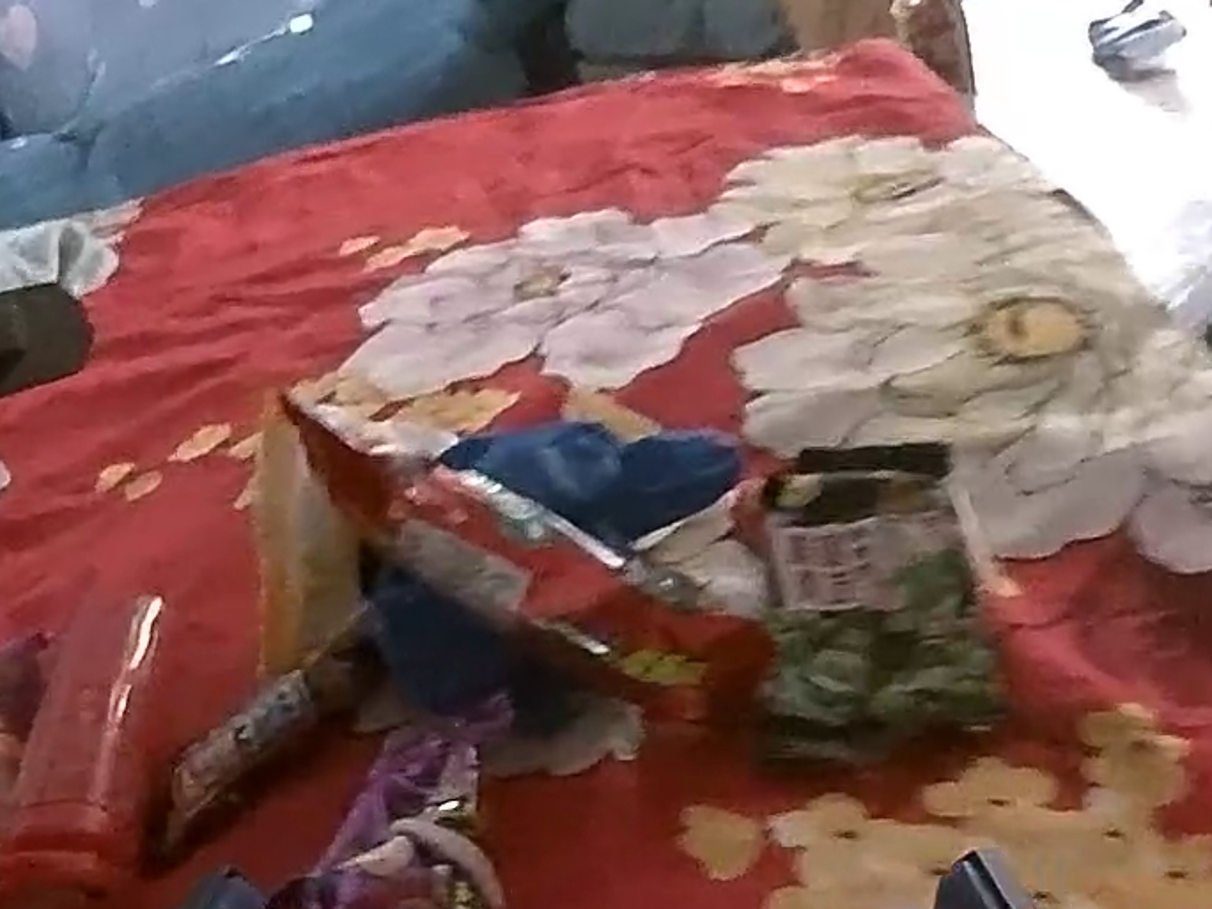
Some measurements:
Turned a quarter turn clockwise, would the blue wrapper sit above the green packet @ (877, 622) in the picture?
Yes

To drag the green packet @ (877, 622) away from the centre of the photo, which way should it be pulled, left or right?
Right

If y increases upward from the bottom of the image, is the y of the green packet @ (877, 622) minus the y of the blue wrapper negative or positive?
Negative

